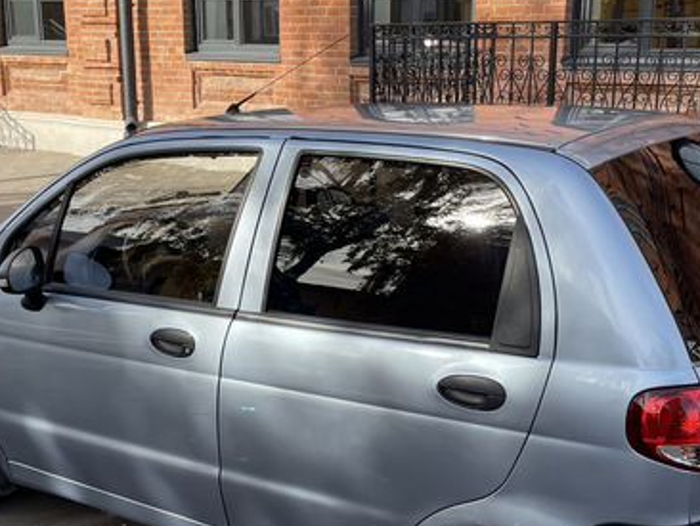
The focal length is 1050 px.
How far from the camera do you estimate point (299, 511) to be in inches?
125

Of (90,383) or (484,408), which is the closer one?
(484,408)

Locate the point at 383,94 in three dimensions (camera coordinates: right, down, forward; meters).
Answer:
(0.33, -1.63, 10.28)

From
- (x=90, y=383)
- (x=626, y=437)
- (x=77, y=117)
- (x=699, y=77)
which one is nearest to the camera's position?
(x=626, y=437)

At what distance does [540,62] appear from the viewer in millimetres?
10553

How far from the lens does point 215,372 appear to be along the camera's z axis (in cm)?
326

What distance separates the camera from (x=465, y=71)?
983 centimetres

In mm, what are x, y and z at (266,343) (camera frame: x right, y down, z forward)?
(-250, 243, 3153)

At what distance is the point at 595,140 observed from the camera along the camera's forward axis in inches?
117

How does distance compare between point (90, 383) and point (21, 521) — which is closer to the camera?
point (90, 383)

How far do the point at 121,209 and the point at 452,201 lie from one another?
142cm

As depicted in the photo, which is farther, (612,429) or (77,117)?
(77,117)

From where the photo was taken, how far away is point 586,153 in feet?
9.34

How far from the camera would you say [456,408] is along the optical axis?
9.13ft

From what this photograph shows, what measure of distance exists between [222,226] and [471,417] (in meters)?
1.10

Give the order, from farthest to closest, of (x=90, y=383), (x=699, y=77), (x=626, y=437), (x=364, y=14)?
(x=364, y=14) → (x=699, y=77) → (x=90, y=383) → (x=626, y=437)

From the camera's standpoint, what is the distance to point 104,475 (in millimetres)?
3702

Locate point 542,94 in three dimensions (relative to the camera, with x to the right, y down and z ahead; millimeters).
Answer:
(1884, -1642, 10354)

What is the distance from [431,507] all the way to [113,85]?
12.3 metres

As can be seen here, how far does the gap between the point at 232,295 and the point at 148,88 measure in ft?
37.2

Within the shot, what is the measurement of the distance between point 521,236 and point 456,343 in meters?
0.33

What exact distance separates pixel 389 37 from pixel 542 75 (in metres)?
1.62

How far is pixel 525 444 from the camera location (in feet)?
8.81
